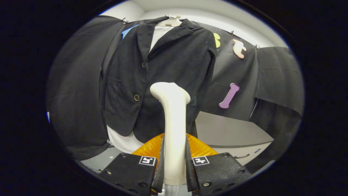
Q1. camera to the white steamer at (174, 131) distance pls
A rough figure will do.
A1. 11cm.

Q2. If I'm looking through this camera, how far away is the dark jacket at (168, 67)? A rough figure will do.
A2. 27cm.

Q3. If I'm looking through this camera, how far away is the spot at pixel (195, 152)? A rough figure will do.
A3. 8cm.

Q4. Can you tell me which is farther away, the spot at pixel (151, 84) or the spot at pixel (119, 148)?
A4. The spot at pixel (119, 148).

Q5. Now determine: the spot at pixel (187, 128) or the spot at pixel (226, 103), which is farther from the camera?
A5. The spot at pixel (226, 103).

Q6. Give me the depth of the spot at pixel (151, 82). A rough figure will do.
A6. 28cm.

